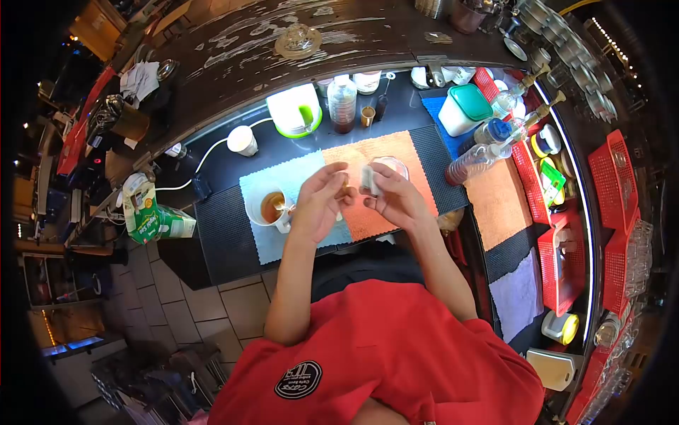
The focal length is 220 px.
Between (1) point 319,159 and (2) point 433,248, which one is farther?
(1) point 319,159

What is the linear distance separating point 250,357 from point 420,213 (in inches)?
15.00

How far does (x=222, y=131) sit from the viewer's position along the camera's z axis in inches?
29.69

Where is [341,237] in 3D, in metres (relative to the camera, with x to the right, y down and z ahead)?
(-0.011, 0.064, 0.622)

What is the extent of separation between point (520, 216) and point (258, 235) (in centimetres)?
94.3

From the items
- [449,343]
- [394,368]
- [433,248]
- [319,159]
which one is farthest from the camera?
[319,159]

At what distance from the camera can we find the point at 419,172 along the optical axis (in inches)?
25.43

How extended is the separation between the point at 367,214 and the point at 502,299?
60.4 cm

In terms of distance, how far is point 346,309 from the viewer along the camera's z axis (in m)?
0.34

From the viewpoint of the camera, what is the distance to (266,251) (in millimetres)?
621

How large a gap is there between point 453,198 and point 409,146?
22.2cm

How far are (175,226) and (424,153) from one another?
2.726ft

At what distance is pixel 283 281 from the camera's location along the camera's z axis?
1.120ft

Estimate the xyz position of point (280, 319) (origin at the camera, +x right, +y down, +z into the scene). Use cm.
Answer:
(-11.5, 18.3, 33.8)

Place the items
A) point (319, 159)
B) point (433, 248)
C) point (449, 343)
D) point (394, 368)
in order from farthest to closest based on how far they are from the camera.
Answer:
1. point (319, 159)
2. point (433, 248)
3. point (449, 343)
4. point (394, 368)

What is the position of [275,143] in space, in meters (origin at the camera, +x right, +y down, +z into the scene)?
(-0.249, -0.251, 0.711)

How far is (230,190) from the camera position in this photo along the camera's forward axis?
64.4 cm

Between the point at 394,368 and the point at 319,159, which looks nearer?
the point at 394,368

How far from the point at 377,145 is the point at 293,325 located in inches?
21.66

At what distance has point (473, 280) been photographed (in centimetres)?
86.7

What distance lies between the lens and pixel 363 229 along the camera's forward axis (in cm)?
62.4

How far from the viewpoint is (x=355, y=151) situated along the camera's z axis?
0.65 m
